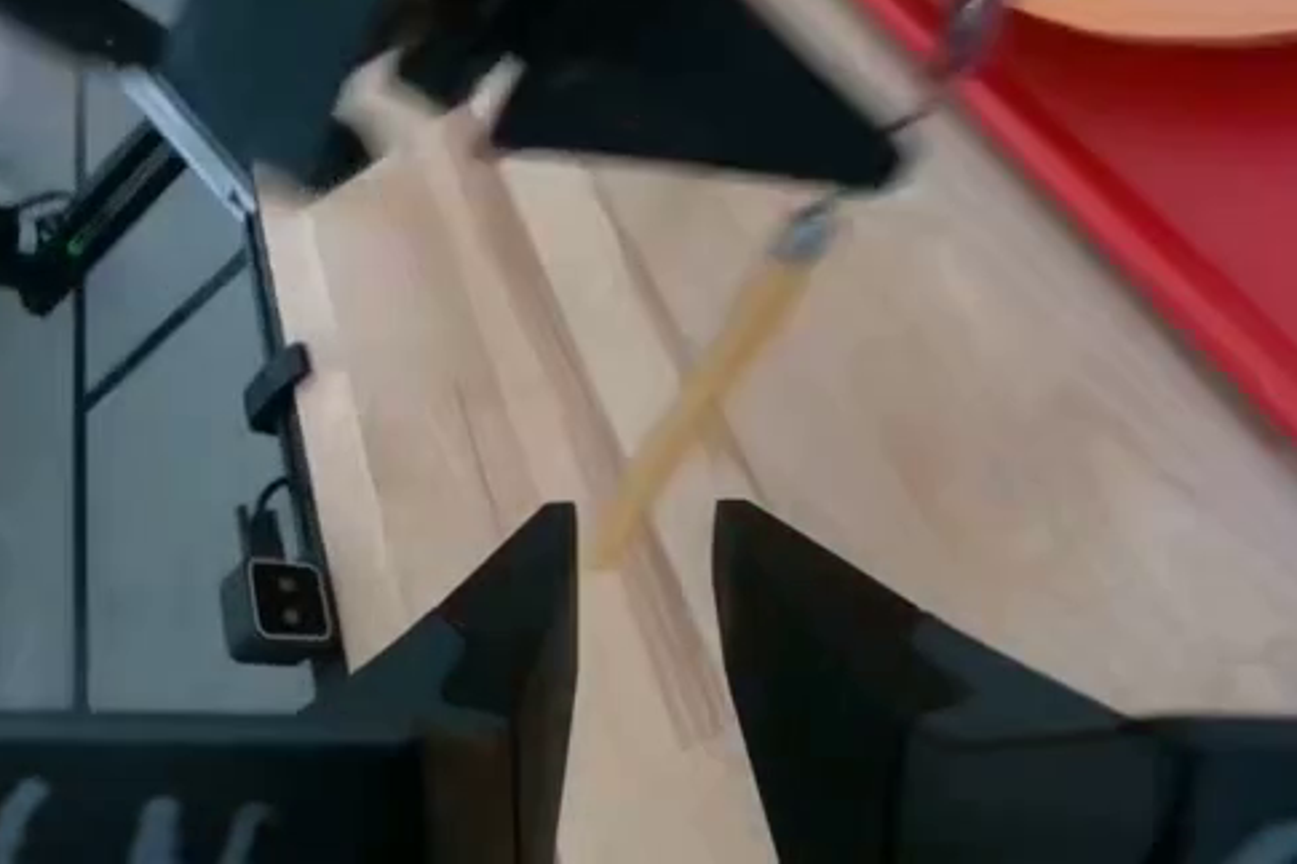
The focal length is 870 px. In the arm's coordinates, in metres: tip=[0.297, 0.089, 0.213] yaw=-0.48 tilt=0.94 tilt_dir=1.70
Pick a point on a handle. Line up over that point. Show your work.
Handle: at (701, 423)
Spot straight below the gripper: (1015, 646)
Gap right in the image ~ -0.104 m
Gap up in the image ~ 0.094 m
Image right, in the arm's axes = (cos(yaw), sin(yaw)) = (cos(-0.48), sin(-0.48)) = (0.887, -0.462)
Image up, in the arm's axes = (-sin(yaw), cos(yaw)) = (0.462, 0.887)
Move = gap right * image right + gap up * image up = -0.104 * (0.887, -0.462) + 0.094 * (0.462, 0.887) = (-0.049, 0.131) m
Goal = tip + move = (0.297, 0.089) + (-0.049, 0.131) = (0.248, 0.220) m
Distance to move = sqrt((-0.049)**2 + 0.131**2) = 0.140 m
Lined up before the move (within 0.02 m)? 0.140 >= 0.02, so no
